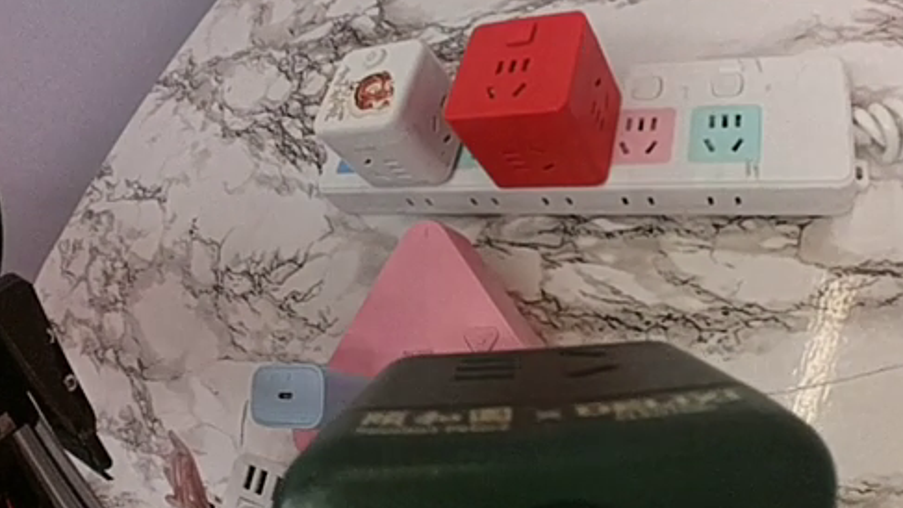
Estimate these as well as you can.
If the white cube at <381, 117> were packed so it is in the same image column as the pink socket block at <644, 136>, would that mean pushing it left? Return JSON.
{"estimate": "no"}
In a left-right mirrored copy of the photo, which side of the white cube at <381, 117> is the red cube at <533, 104> on, right or left? Return JSON.
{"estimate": "left"}
Which word should not go in the gap of 'in real life, the red cube at <533, 104> is ___ than the pink socket block at <644, 136>', bigger or smaller? Return JSON.
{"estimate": "smaller"}
Within the frame, could more equal-width items be lined up side by side to the right of the pink socket block at <644, 136> than to its left? Return JSON.
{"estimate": "no"}
